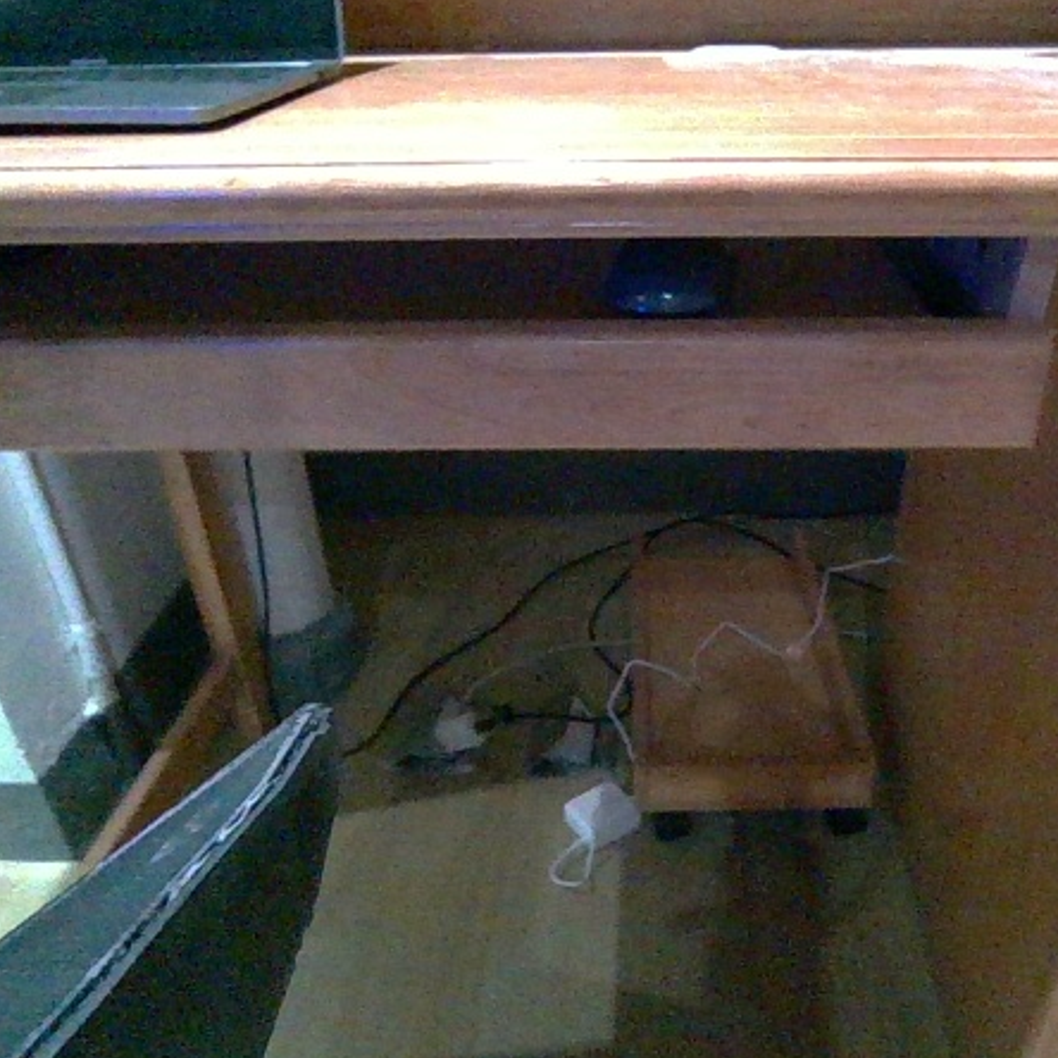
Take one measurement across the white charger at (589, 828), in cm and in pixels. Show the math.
True size: about 11.4 cm
Edges: (549, 871), (623, 794)
Size in the image = sqrt((623 - 549)^2 + (871 - 794)^2) = 107 px
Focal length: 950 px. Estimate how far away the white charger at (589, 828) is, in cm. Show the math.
Distance from the camera = focal length * true size / size in the image = 950 * 11.4 / 107 = 101.2 cm
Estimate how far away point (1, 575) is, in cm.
86.2
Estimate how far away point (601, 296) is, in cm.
38.9
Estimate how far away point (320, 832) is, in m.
0.096
